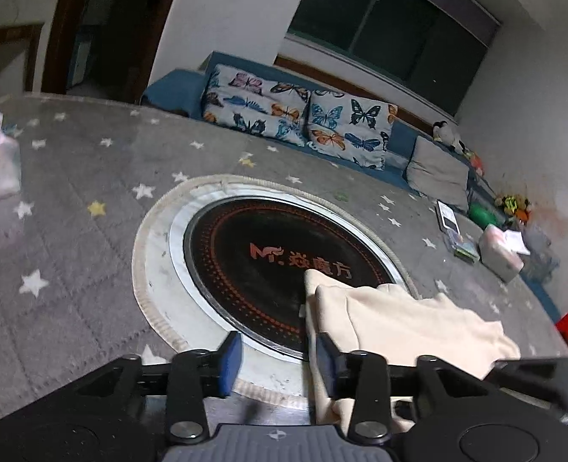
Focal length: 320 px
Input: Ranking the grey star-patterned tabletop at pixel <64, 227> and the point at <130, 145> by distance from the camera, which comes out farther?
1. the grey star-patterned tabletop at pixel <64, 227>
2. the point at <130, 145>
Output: 2
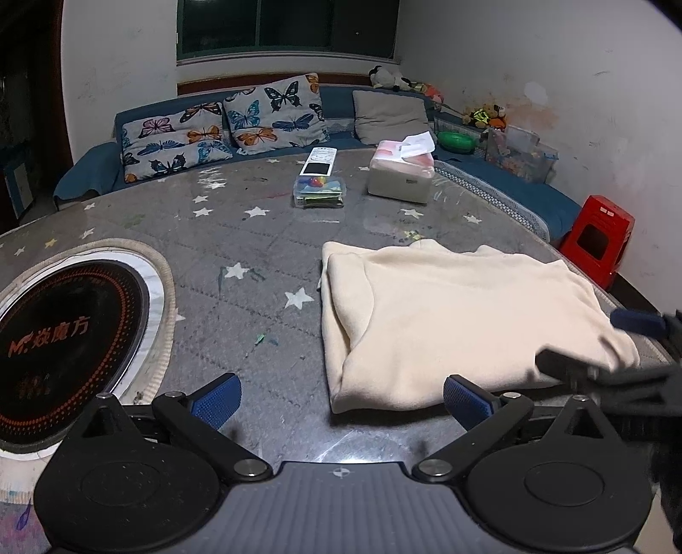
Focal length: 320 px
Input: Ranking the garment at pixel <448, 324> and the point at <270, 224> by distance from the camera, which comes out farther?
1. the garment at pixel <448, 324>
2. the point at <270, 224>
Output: 2
